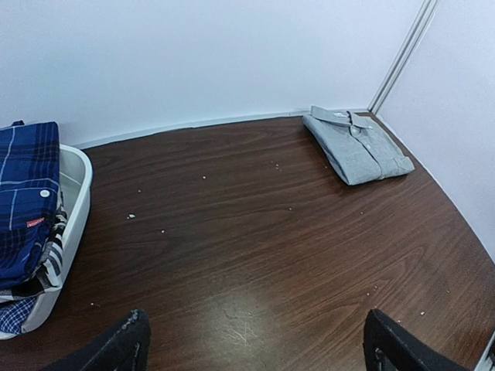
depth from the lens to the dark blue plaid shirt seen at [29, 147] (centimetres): 27.4
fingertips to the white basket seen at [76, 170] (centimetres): 36.2
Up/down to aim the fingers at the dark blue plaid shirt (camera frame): up
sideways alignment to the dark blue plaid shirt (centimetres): 32.5 to the left
